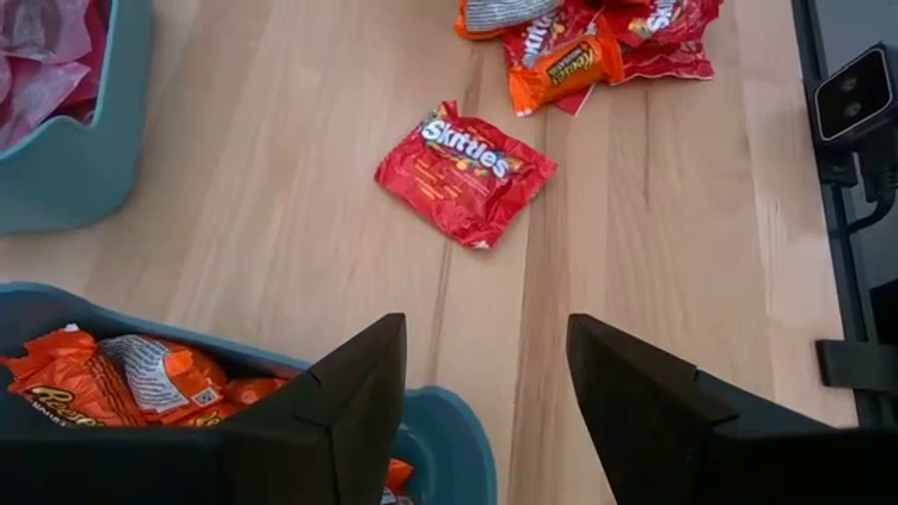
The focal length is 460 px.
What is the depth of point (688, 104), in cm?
30.5
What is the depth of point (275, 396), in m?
0.065
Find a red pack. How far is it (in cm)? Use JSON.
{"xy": [463, 173], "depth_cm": 26.5}
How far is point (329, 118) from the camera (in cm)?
28.6
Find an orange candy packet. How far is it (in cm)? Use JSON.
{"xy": [70, 383], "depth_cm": 18.5}
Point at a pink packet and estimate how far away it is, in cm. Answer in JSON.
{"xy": [45, 35], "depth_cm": 25.8}
